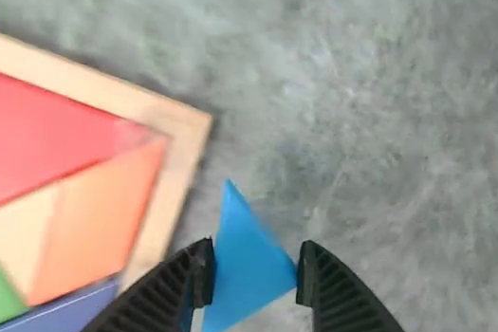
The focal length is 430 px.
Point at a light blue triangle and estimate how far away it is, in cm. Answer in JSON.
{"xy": [243, 267], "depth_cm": 12.2}
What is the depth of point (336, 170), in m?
0.145
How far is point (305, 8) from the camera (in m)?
0.130
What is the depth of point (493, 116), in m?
0.142
